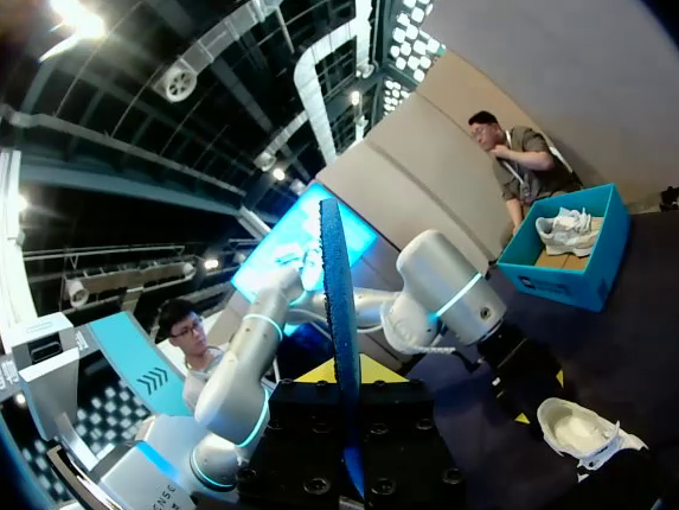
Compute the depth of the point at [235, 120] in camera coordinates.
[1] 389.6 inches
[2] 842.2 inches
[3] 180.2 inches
3
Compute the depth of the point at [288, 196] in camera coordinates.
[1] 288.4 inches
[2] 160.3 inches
1
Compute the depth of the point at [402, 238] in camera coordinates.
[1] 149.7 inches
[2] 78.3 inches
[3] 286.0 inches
2
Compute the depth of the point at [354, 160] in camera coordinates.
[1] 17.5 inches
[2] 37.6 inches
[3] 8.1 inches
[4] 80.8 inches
4
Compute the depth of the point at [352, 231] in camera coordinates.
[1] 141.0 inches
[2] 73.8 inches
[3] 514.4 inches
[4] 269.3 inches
2
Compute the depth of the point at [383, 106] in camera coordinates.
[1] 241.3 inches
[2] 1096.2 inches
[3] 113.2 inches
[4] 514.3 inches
1
